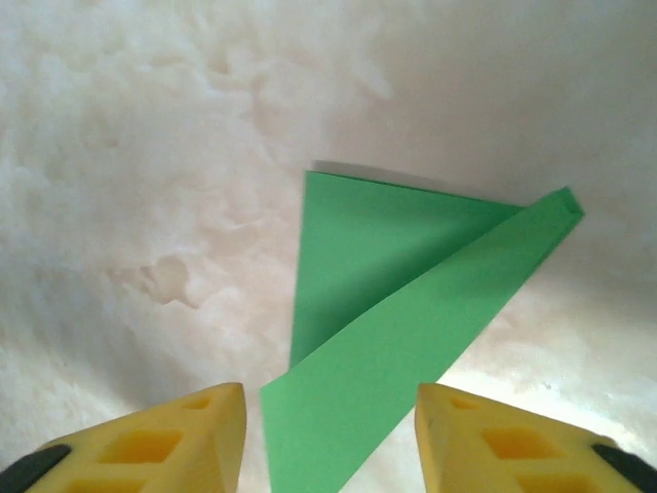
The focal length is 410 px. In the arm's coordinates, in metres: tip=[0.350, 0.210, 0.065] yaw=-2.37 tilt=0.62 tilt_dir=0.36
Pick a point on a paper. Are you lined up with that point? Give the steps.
Paper: at (330, 411)
Where the gripper would land if it went straight down: (416, 326)
Gap right in the picture ~ -0.033 m
Gap up in the picture ~ -0.043 m
Picture right, in the arm's axes = (cos(yaw), sin(yaw)) = (cos(-2.37), sin(-2.37)) = (-0.717, -0.697)
Picture up, in the arm's axes = (-sin(yaw), cos(yaw)) = (0.697, -0.717)
Move = gap right * picture right + gap up * picture up = -0.033 * (-0.717, -0.697) + (-0.043) * (0.697, -0.717) = (-0.006, 0.054) m
Goal = tip + move = (0.350, 0.210) + (-0.006, 0.054) = (0.344, 0.264) m
Distance to move = sqrt((-0.006)**2 + 0.054**2) = 0.054 m
Lined up (within 0.02 m)? 0.054 >= 0.02, so no
